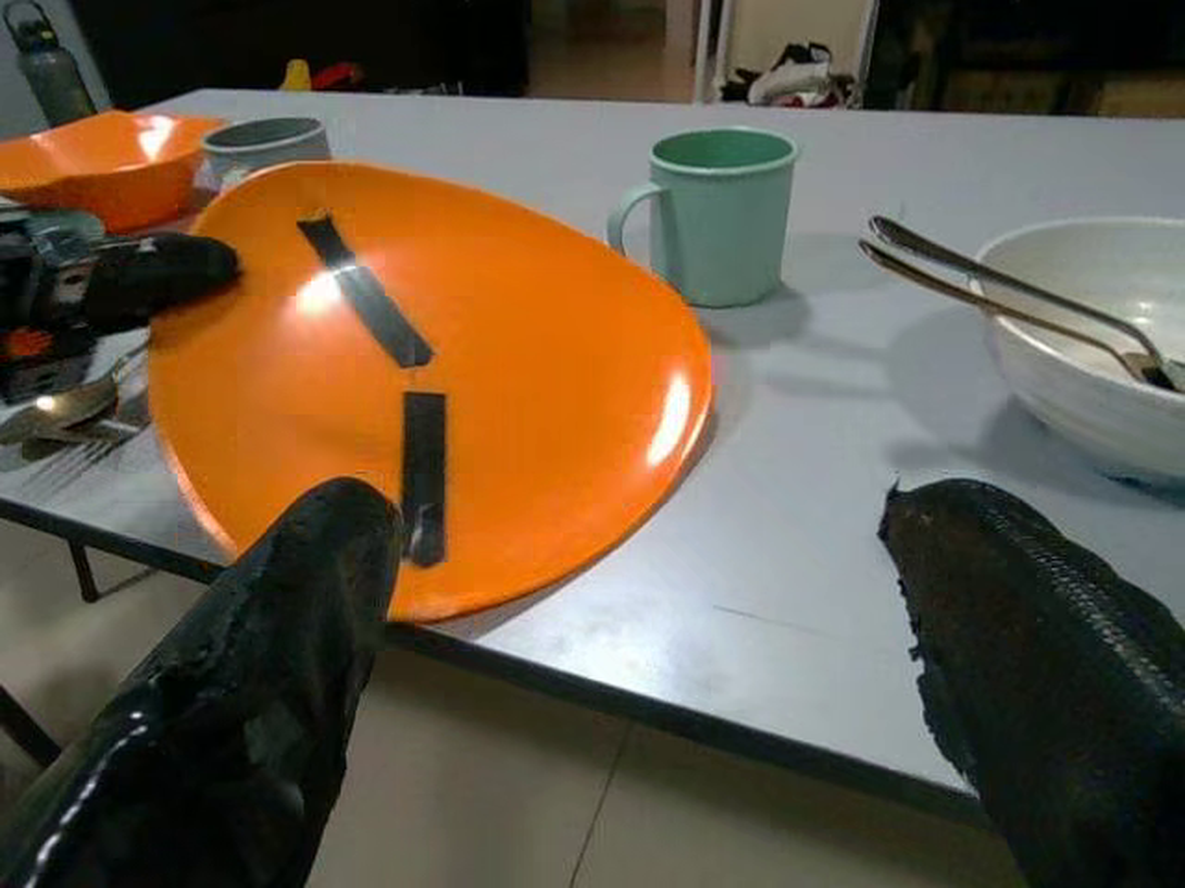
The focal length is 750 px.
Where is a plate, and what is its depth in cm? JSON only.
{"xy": [569, 369], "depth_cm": 34.3}
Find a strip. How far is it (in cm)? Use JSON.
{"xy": [393, 332], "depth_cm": 33.8}
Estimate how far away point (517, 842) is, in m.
0.830
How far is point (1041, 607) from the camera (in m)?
0.070
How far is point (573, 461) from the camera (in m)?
0.312
